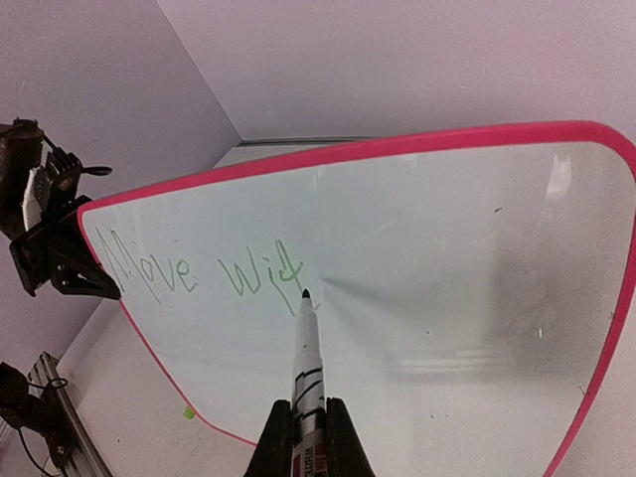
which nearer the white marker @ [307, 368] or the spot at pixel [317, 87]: The white marker @ [307, 368]
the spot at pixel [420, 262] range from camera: 12.2 cm
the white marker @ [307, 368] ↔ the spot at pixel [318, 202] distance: 6.1 cm
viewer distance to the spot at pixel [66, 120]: 55.3 cm
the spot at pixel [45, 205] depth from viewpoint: 22.1 cm
